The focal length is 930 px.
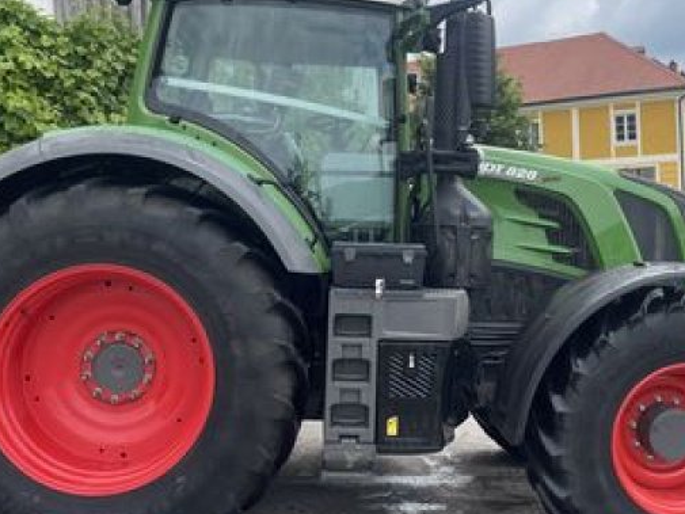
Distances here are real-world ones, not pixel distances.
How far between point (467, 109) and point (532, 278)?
0.95 m

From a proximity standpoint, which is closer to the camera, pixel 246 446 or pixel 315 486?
pixel 246 446

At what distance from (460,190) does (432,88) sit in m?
0.45

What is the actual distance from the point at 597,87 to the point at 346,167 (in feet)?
143

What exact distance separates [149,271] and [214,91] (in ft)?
2.92

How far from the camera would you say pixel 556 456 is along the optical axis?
3502 millimetres

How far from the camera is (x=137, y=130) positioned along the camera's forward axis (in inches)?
147

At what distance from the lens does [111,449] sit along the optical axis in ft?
12.3

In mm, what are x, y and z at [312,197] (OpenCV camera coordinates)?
(-126, -254, 3965)

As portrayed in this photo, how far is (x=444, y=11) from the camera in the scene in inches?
149

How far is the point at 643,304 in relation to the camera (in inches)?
142

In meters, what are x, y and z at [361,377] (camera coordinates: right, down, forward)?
(0.08, 0.47, 3.64)

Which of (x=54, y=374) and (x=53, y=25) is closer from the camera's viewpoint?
(x=54, y=374)

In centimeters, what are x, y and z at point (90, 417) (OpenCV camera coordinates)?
(-101, 64, 379)

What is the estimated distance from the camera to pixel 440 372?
12.1 feet

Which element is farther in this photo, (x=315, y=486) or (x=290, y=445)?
(x=315, y=486)

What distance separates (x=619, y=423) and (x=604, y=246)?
3.07ft

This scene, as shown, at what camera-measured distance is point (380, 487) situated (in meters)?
4.73

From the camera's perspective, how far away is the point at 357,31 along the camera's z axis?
3939 millimetres

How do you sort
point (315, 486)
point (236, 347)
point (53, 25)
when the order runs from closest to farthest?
point (236, 347) → point (315, 486) → point (53, 25)

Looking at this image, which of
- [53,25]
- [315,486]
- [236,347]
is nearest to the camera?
[236,347]

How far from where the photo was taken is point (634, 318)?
11.7ft

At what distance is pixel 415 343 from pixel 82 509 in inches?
55.6
